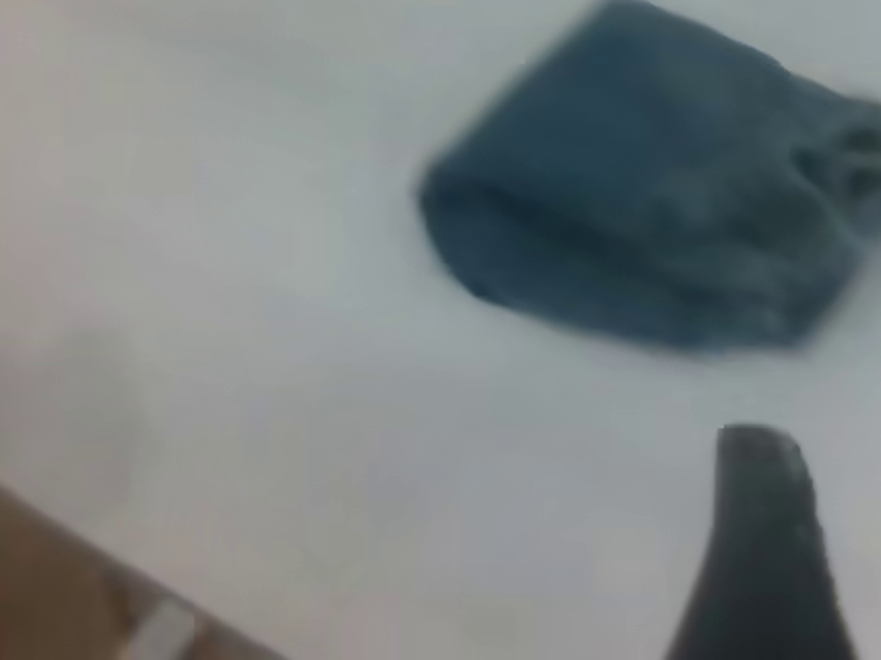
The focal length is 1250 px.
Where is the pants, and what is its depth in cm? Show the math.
Pixel: (652, 185)
Endpoints: (484, 113), (852, 278)
Apparent size = sqrt((852 - 484)**2 + (278 - 113)**2) = 403 px
Real size ~ 23.3 cm
Distance = focal length * real size / apparent size = 1250 * 23.3 / 403 = 72.3 cm
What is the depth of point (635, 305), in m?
0.68
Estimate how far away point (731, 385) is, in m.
0.66
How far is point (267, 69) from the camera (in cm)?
85.7
